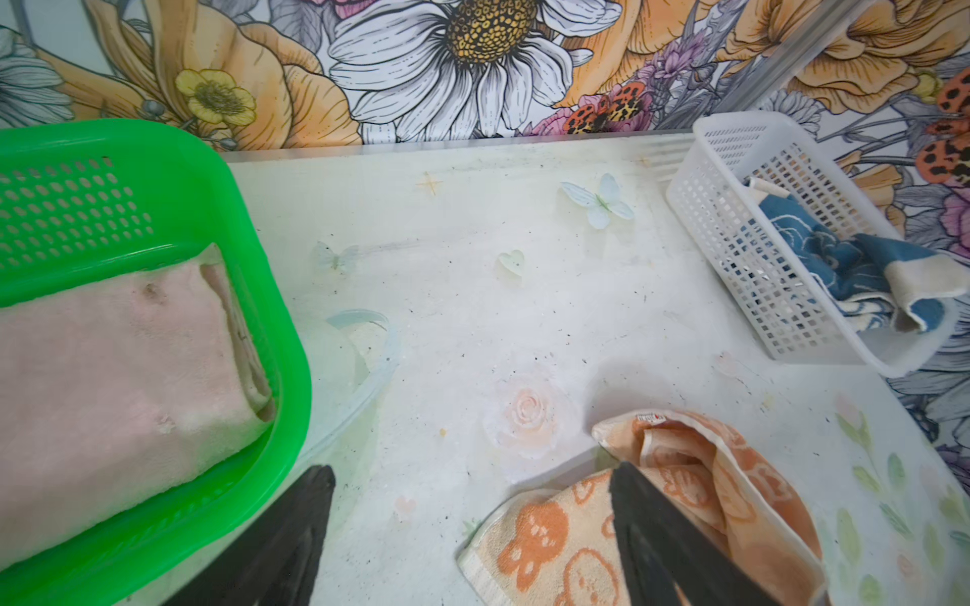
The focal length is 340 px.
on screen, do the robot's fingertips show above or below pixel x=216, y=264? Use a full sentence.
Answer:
The robot's fingertips appear below pixel x=216, y=264 in the picture.
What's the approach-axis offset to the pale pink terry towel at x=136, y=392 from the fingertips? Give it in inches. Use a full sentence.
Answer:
In the pointing direction, the distance still to close between the jaws and the pale pink terry towel at x=136, y=392 is 4.6 in.
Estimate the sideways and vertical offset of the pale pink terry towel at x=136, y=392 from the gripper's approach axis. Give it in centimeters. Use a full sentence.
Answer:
The in-plane displacement from the gripper axis to the pale pink terry towel at x=136, y=392 amounts to 22.4 cm to the left and 7.2 cm down.
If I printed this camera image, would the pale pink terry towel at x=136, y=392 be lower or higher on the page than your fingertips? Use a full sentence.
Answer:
The pale pink terry towel at x=136, y=392 is higher in the camera image.
